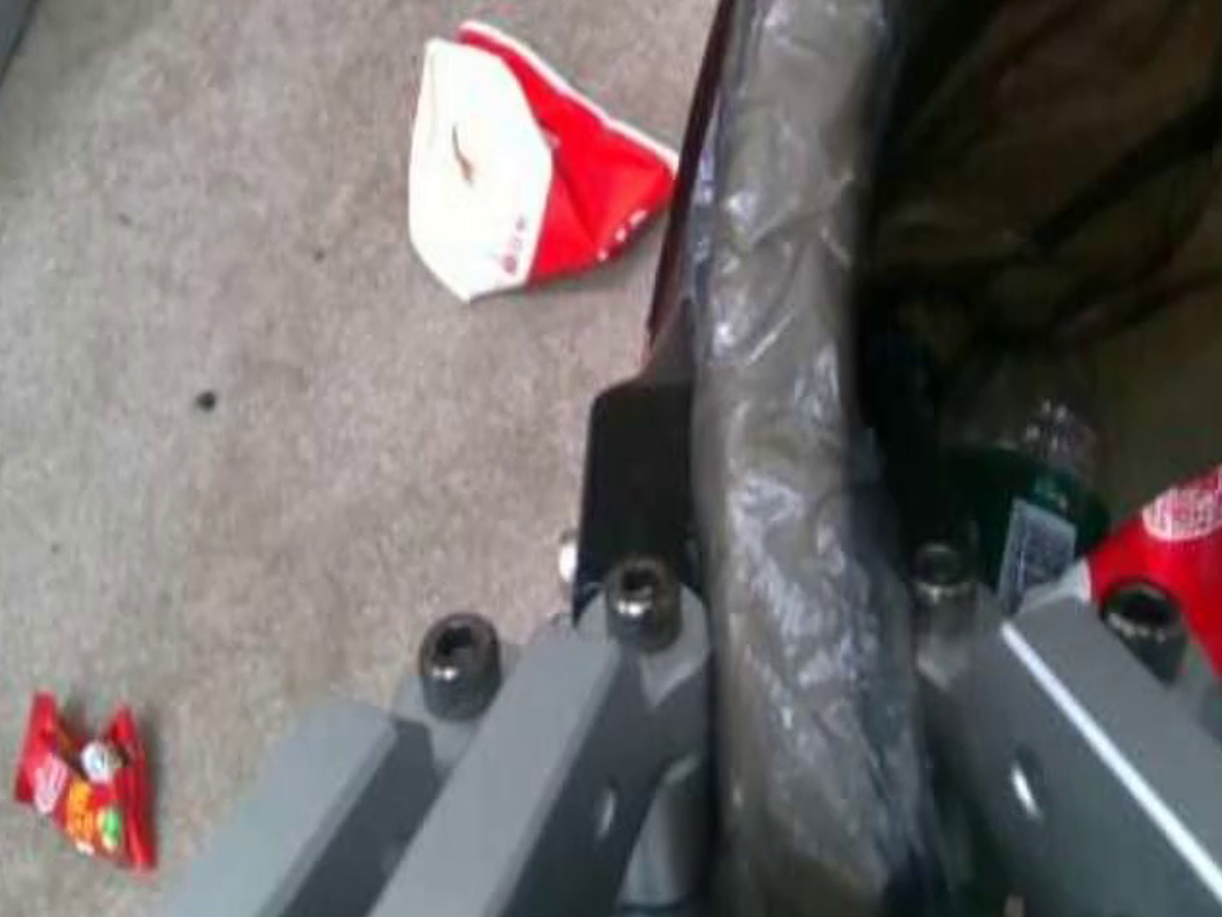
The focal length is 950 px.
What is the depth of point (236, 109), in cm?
60.0
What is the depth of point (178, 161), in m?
0.589
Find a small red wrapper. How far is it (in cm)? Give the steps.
Pixel: (84, 776)
Edge pixels: (18, 770), (153, 795)
Size in the image = √((153 − 18)² + (795 − 770)²) = 137 px
Actual size ≈ 6.6 cm
Distance = focal length × actual size / size in the image = 950 × 6.6 / 137 = 45.8 cm
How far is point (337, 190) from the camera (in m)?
0.567
